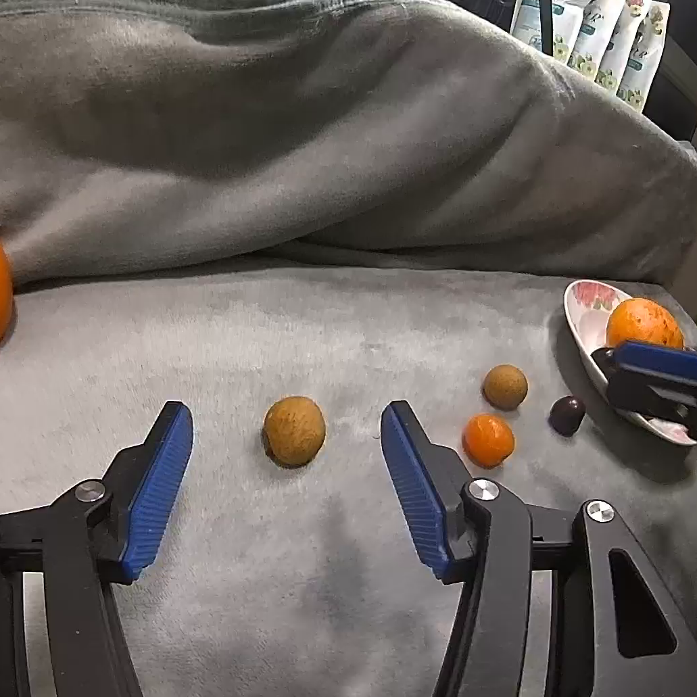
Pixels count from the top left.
Question: If the camera panned left, would the small orange fruit at <489, 439>'s distance from the centre of the view grow?
Answer: yes

Question: A gripper sweeps horizontally across the image from the left edge to the right edge. Which does it pass first, the brown round fruit at <294, 432> or the small orange fruit at <489, 439>?
Answer: the brown round fruit

Question: Suppose the brown round fruit at <294, 432> was accidentally set down in the dark fruit at <568, 415>'s spot. To return it, should it go right or left in this view?
Answer: left

